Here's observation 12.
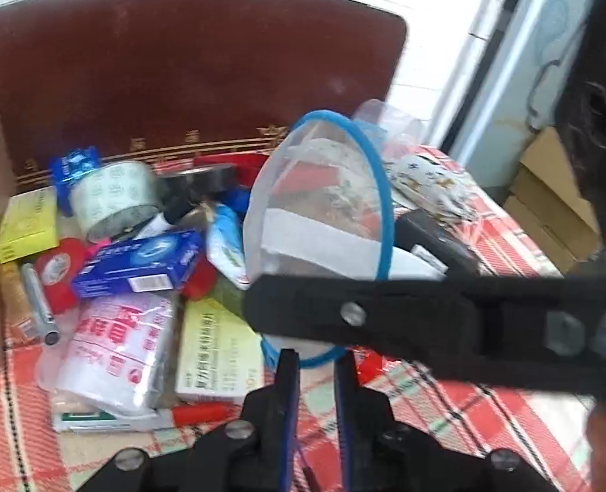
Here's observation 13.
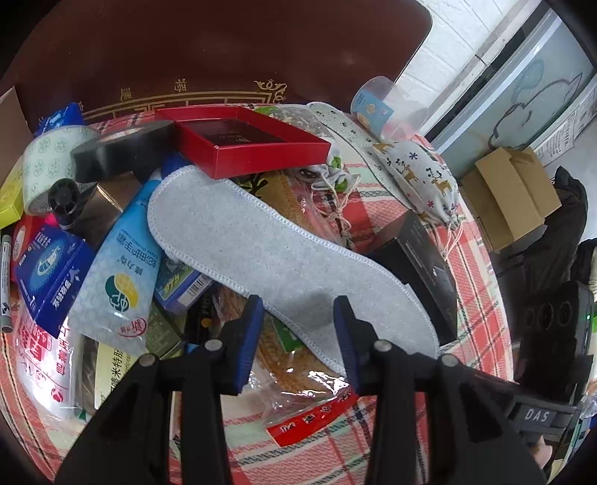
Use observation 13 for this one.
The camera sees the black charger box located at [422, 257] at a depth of 16 centimeters.
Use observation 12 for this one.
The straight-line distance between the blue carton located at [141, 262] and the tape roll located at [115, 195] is 8 centimeters.
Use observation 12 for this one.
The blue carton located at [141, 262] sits 25 centimeters from the camera.
